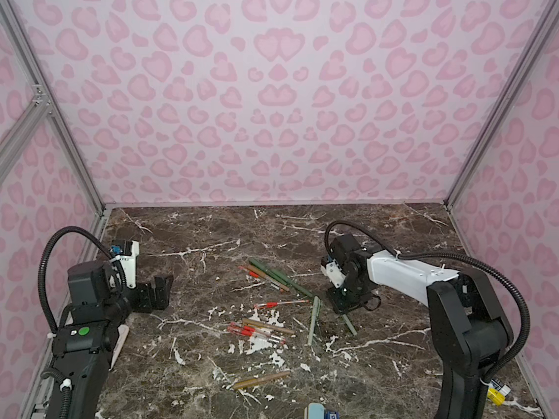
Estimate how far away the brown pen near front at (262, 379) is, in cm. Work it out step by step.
Real size ≈ 14.0 cm
Edges: (233, 386), (290, 372)
Apparent size = √((290 − 233)² + (386 − 372)²) = 59 px
Focal length ≈ 370 px
Distance = focal length × real size / apparent size = 370 × 14.0 / 59 = 87.8 cm
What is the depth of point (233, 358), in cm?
90.5
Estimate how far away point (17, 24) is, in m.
0.816
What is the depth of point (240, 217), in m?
1.203
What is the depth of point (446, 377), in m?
0.600
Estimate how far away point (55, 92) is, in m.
0.960
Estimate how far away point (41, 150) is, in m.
0.970
